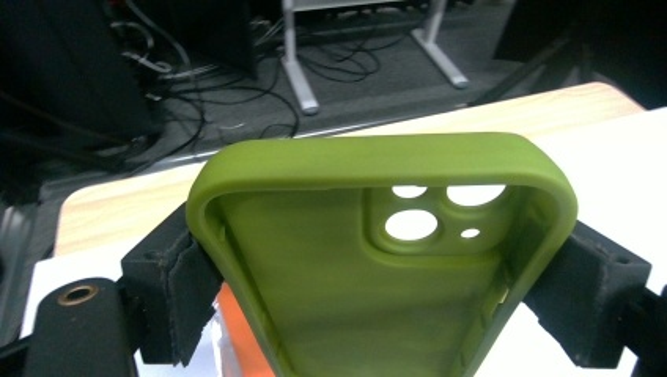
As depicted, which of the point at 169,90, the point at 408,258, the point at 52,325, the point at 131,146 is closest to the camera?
the point at 52,325

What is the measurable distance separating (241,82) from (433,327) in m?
1.617

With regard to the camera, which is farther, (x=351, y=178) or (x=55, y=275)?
(x=55, y=275)

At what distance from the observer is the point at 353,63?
1.687 metres

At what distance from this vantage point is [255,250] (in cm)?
8.4

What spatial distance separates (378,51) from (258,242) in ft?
6.060

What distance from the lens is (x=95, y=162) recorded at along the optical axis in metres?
1.161

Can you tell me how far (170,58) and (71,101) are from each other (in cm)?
51.6

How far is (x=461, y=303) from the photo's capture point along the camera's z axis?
94mm

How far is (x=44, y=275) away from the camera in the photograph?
302 mm

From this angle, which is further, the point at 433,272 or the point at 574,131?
the point at 574,131

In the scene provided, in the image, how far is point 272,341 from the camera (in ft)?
0.353

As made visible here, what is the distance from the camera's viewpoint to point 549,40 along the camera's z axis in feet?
4.486

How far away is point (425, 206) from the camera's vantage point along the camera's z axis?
75 mm

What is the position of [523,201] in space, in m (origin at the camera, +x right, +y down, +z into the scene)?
(0.041, 0.003, 0.074)

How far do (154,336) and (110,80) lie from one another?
4.108ft

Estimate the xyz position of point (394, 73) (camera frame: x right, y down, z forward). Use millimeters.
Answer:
(293, -562, 1655)
